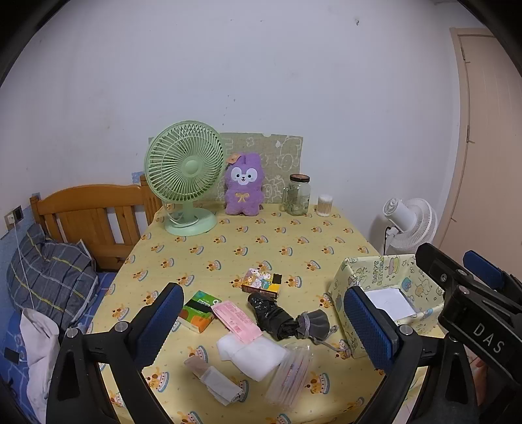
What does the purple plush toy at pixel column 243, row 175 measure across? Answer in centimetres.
12.4 cm
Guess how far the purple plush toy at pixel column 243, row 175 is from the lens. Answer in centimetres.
67.2 cm
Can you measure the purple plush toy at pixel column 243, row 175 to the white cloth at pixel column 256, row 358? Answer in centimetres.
56.6 cm
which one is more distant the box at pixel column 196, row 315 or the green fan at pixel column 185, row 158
the green fan
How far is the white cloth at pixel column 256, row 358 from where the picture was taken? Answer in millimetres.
241 mm
